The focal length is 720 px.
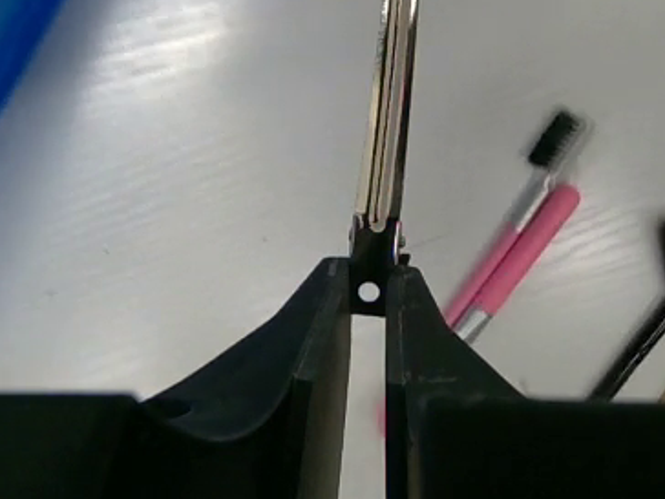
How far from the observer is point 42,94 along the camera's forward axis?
0.803 ft

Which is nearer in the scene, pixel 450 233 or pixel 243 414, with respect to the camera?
pixel 243 414

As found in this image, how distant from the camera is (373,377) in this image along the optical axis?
8.8 centimetres

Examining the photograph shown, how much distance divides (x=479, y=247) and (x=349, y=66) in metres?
0.086

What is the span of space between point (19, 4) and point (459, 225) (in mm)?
164

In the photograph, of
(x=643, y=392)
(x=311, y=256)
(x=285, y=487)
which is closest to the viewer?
(x=285, y=487)

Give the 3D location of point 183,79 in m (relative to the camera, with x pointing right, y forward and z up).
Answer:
(-0.050, 0.246, 0.058)

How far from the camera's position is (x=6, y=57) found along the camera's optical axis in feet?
0.734

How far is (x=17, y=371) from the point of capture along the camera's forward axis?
0.280 meters

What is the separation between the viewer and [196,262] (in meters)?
0.270

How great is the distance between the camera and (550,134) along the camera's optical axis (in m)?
0.261

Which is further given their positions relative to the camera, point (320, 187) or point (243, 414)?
point (320, 187)

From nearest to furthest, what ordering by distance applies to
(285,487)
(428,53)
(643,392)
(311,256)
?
(285,487)
(428,53)
(311,256)
(643,392)

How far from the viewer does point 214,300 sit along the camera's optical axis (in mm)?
276

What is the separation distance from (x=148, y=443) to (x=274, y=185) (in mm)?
227

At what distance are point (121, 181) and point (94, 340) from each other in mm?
63

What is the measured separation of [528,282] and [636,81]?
0.290 ft

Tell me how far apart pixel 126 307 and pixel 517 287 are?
0.150 meters

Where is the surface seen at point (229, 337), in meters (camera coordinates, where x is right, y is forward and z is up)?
(-0.039, 0.282, -0.033)

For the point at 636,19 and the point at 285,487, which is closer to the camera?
the point at 285,487

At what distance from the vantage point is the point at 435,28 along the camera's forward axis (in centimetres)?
24.7

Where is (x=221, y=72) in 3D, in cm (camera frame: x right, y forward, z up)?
(-3.8, 24.7, 6.1)

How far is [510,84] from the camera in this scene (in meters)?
0.256
